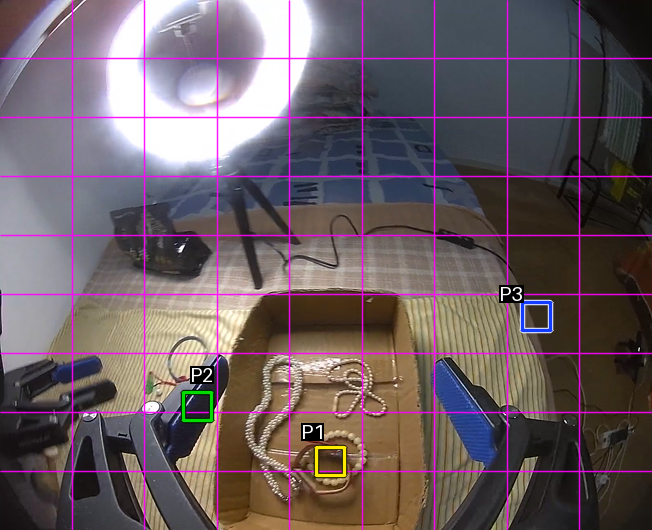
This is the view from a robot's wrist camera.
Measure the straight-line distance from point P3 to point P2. 96.0 cm
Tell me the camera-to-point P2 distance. 7.4 cm
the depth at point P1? 21.0 cm
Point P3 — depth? 64.2 cm
